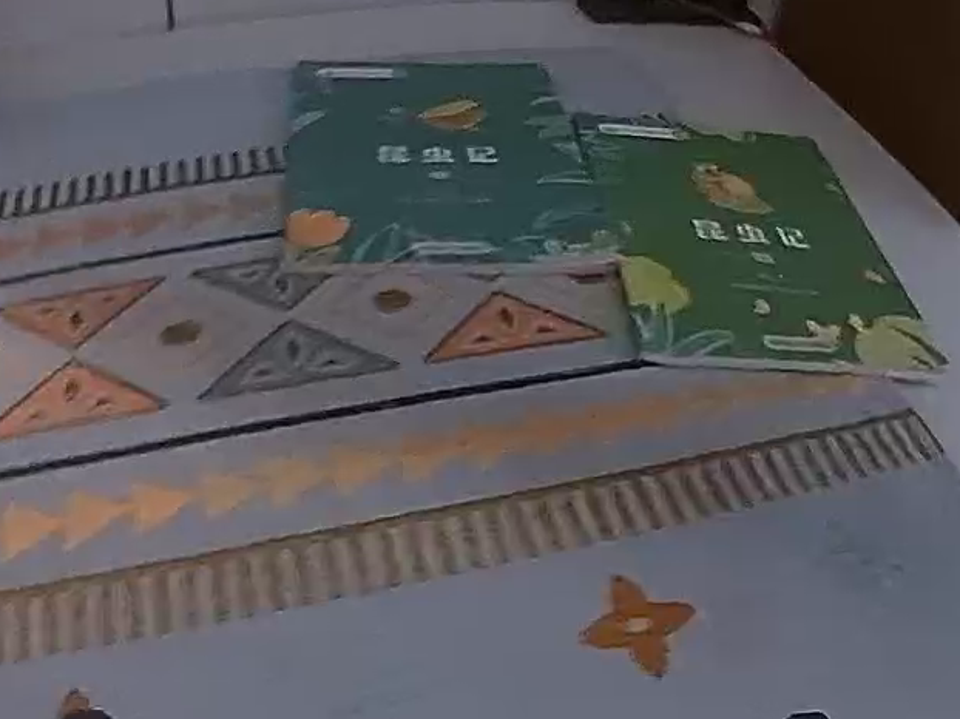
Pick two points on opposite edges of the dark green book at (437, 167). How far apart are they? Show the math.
Actual span ~ 16.7 cm
Edges: (287, 169), (585, 166)
Span in the image = sqrt((585 - 287)**2 + (169 - 166)**2) = 298 px
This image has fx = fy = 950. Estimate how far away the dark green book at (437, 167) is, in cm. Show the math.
Depth = focal length * actual span / span in the image = 950 * 16.7 / 298 = 53.2 cm
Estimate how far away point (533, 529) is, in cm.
35.8
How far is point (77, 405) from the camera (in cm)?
38.4
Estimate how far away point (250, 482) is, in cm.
36.4
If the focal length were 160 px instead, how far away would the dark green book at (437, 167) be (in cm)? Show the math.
Depth = focal length * actual span / span in the image = 160 * 16.7 / 298 = 9.0 cm
